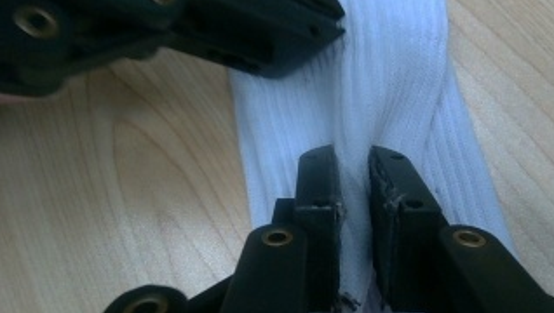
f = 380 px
(1) The spot at x=533, y=259 or the spot at x=317, y=256: which one is farther away from the camera?
Solution: the spot at x=533, y=259
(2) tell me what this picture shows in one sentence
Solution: a close-up of black robot gripper fingers around a white ribbed piece of fabric that looks like a sock, on a light wood-grain surface.
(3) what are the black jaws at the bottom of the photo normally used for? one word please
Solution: gripping
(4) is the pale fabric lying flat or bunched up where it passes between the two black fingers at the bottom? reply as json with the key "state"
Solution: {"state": "bunched up"}
